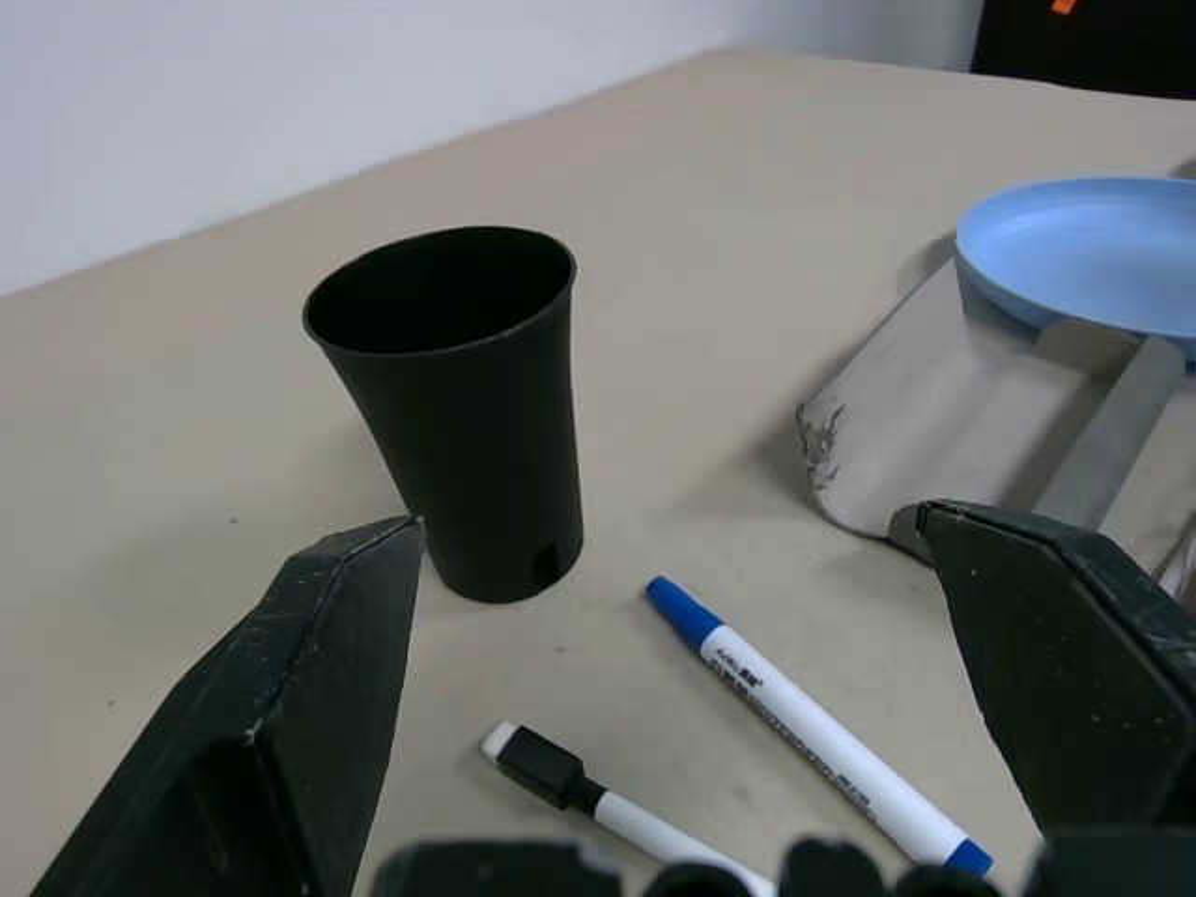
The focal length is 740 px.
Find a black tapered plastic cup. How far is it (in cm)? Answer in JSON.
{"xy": [462, 400], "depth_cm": 19.6}
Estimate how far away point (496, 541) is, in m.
0.235
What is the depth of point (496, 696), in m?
0.225
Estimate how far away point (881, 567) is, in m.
0.252
